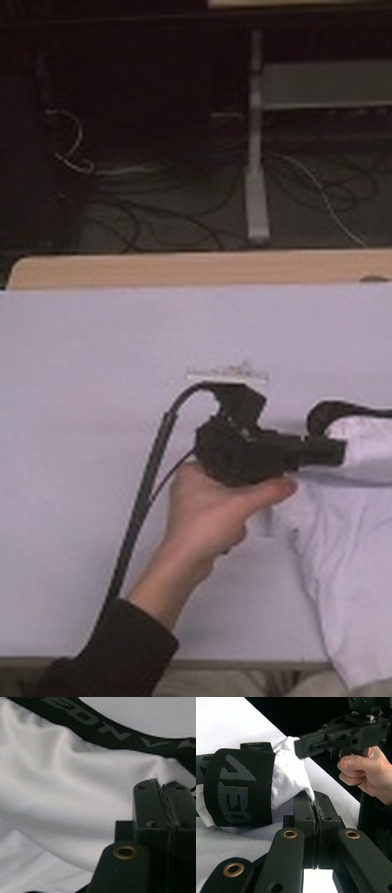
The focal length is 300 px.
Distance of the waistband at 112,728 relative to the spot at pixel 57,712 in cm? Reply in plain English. It's about 3.1 cm.
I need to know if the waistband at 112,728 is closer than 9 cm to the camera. No.
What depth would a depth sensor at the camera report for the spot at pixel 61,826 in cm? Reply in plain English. Somewhere near 13.0 cm.
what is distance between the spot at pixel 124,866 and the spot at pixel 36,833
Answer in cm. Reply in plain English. approx 8.7 cm
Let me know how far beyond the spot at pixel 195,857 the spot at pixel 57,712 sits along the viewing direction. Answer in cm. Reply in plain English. Roughly 8.7 cm farther from the camera.
